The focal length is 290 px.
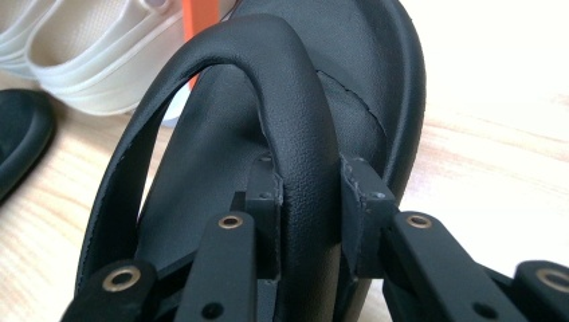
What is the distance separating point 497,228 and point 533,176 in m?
0.039

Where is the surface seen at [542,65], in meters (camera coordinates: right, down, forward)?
(0.172, -0.064, 0.192)

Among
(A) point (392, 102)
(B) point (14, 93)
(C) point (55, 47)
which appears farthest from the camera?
(B) point (14, 93)

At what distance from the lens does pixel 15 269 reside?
214mm

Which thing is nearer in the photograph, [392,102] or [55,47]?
[392,102]

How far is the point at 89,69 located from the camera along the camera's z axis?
0.195 m

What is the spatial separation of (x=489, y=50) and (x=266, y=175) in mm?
208

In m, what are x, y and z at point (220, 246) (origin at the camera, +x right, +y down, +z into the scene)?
(-0.014, 0.019, 0.064)

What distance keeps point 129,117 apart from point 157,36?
74mm

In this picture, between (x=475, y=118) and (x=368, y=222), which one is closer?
(x=368, y=222)

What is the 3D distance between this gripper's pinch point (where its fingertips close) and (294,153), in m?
0.028

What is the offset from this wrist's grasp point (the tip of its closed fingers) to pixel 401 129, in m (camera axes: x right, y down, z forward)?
(0.044, -0.023, 0.018)

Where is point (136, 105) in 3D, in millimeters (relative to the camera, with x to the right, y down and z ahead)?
(-115, -44, 227)

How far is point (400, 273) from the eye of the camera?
0.220ft

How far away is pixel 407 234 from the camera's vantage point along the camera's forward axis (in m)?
0.067

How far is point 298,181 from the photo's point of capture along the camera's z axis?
8.5 cm

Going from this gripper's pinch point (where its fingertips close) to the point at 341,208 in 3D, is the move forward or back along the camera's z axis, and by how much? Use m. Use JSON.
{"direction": "back", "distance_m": 0.022}

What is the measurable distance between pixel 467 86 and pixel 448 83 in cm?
1.2

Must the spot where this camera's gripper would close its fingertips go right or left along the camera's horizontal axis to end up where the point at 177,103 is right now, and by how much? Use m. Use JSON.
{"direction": "left", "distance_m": 0.089}

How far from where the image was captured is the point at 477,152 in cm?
17.9

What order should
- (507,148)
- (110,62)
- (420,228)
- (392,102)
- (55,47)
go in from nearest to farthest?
1. (420,228)
2. (392,102)
3. (507,148)
4. (110,62)
5. (55,47)

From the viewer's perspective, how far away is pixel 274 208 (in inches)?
2.98

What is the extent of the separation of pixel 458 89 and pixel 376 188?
162 millimetres

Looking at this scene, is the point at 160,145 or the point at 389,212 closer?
the point at 389,212

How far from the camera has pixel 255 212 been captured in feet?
0.247

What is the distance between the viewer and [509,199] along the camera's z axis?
16.6cm

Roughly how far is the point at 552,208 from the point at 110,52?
28.6 cm
